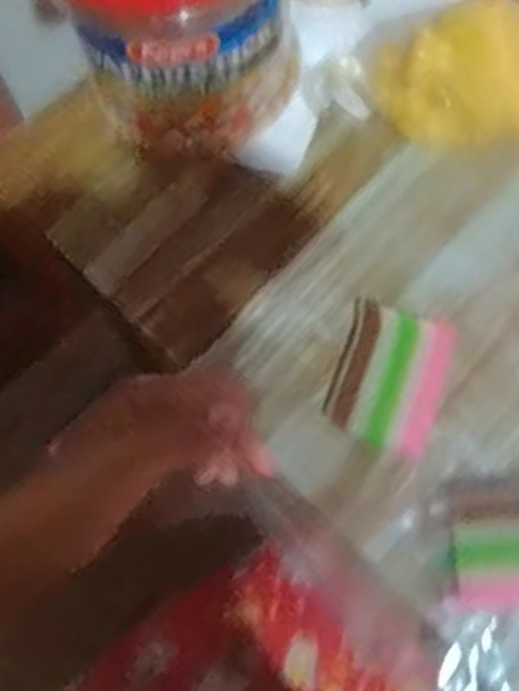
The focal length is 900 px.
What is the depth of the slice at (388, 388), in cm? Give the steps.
Opposite edges: (409, 312), (368, 444)
Real size ≈ 7.9 cm
Apparent size = √((409 - 368)² + (444 - 312)²) = 138 px
Depth = focal length · real size / apparent size = 900 · 7.9 / 138 = 51.5 cm
